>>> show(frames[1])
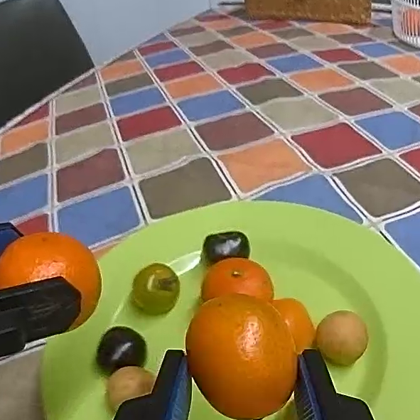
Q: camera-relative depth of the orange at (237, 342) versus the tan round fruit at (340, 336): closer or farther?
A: closer
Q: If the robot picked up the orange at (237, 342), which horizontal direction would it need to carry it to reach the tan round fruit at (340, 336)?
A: right
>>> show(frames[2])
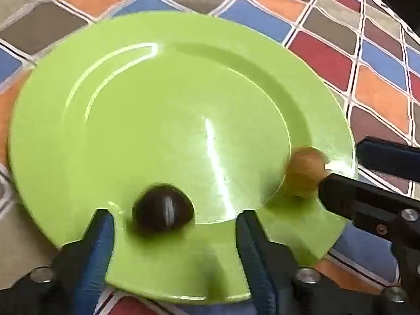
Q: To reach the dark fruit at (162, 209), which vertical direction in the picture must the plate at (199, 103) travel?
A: down
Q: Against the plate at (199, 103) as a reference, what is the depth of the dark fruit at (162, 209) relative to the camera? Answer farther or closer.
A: closer
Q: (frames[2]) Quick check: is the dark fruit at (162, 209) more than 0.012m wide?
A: yep
